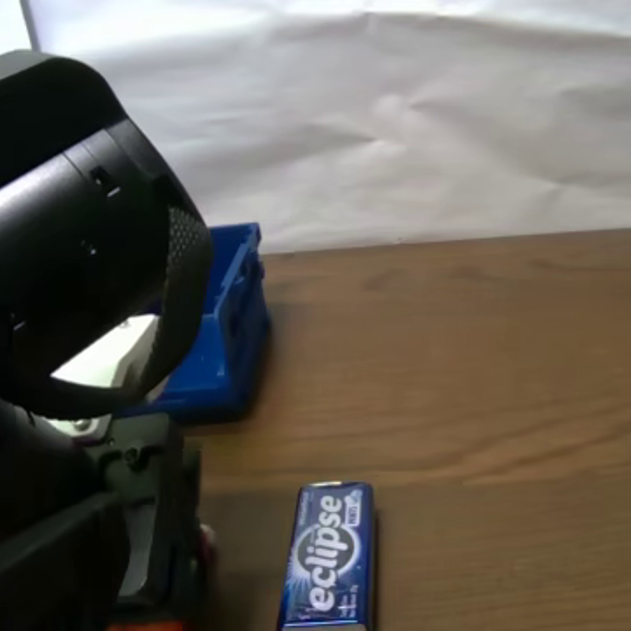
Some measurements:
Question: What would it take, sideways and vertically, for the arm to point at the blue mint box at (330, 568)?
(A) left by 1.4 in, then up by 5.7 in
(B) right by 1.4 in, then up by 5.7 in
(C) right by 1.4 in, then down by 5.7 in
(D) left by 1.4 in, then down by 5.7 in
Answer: (D)

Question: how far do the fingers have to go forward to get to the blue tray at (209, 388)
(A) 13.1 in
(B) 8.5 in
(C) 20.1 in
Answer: (B)

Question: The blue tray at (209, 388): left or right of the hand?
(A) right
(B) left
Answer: (B)

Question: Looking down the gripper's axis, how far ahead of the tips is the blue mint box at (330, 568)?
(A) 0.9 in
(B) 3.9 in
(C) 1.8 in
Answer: (B)

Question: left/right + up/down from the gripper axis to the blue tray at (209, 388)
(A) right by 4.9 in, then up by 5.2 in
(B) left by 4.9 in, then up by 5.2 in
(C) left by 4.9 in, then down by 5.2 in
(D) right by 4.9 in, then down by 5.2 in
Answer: (C)

